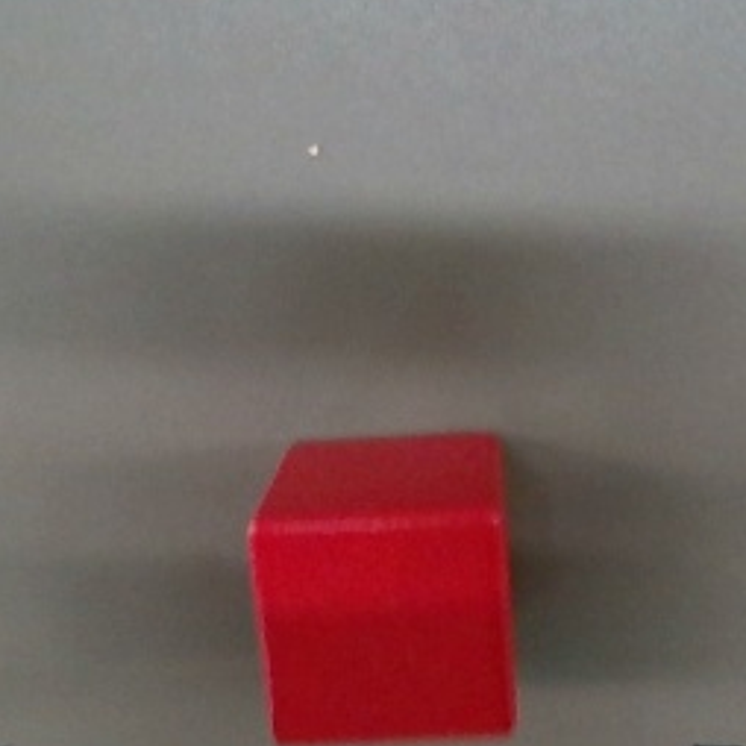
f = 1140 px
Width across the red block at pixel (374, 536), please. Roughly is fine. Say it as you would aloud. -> five centimetres
